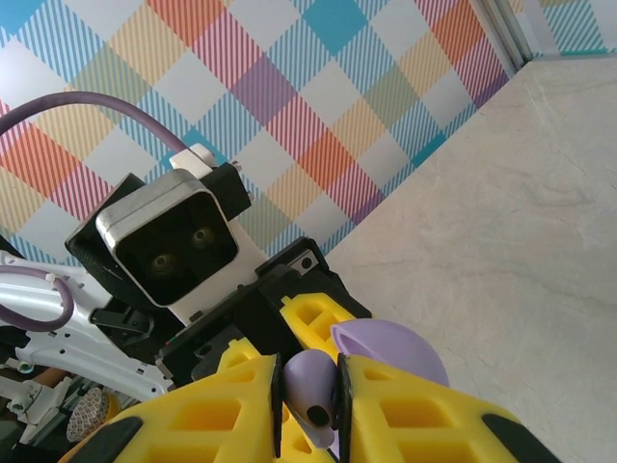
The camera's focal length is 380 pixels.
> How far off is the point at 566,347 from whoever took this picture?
0.354 m.
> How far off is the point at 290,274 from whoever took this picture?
0.172 m.
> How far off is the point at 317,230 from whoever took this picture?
0.791 m.
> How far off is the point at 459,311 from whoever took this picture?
0.459 m.
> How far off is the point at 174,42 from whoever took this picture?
0.600 m.
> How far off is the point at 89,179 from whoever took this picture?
0.642 m.
